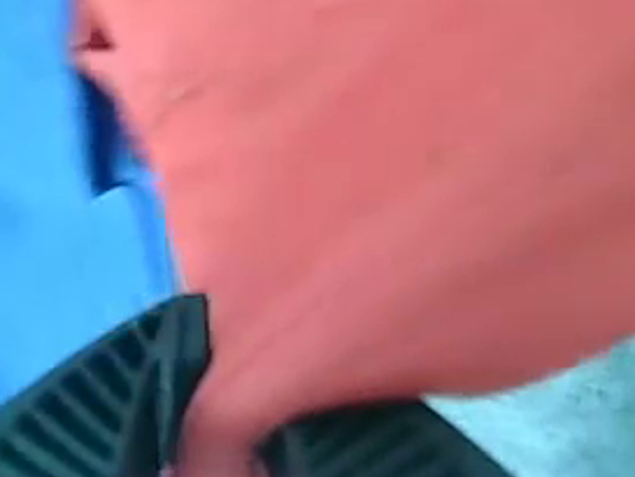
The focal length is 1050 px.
how far away is the surface at (x=8, y=136) from the camera in this shot
No need to be exact. Answer: I'd estimate 22cm.
how far away is the surface at (x=145, y=389) from the camera in this shot
No need to be exact. Answer: The surface at (x=145, y=389) sits about 11cm away.
depth check: the surface at (x=559, y=457) vs the surface at (x=112, y=408), which is farther Answer: The surface at (x=559, y=457) is further away.
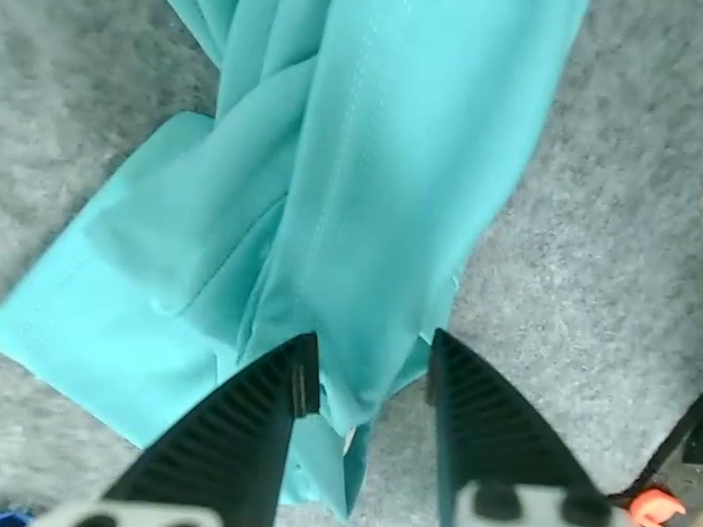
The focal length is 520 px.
how far away is the surface at (x=502, y=238) from the camera in this shot
No need to be exact. Answer: I'd estimate 18cm.
how far away is the surface at (x=50, y=155) from the camera in this shot
No need to be exact. Answer: The surface at (x=50, y=155) sits about 16cm away.
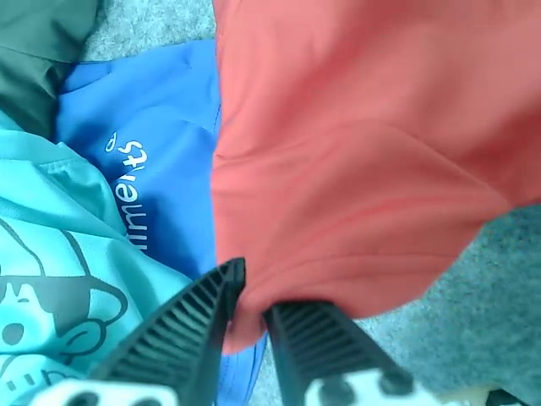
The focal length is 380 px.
how far away is the teal shirt @ (x=51, y=255) from the camera in this shot
No need to be exact. Answer: I'd estimate 17cm.
how far away is the surface at (x=345, y=270) from the camera in this shot
No need to be exact. Answer: The surface at (x=345, y=270) sits about 11cm away.
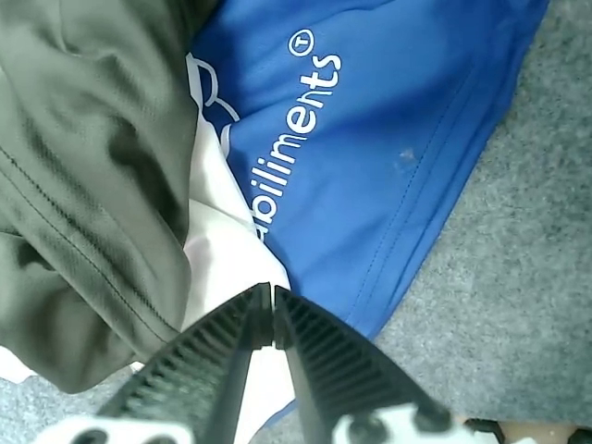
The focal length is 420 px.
how far away is the white shirt @ (x=218, y=251) from the camera in this shot
No need to be exact. Answer: I'd estimate 21cm.
how far away is the surface at (x=22, y=147) from the camera in this shot
No need to be exact. Answer: The surface at (x=22, y=147) sits about 17cm away.
